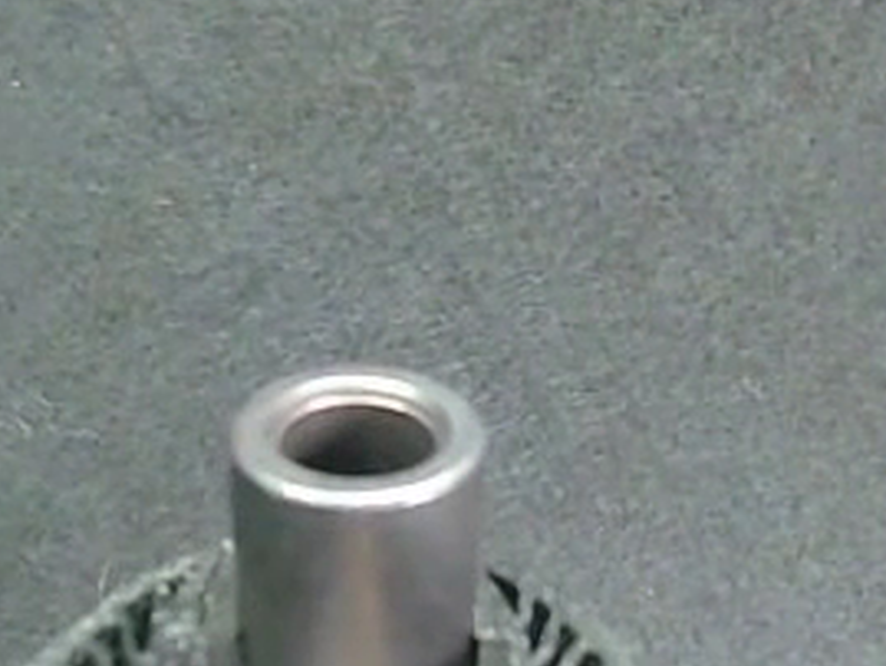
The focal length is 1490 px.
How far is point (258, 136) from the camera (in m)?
0.176
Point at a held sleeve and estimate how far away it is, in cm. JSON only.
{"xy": [354, 525], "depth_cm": 10.9}
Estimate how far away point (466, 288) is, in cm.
18.1
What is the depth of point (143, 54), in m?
0.173
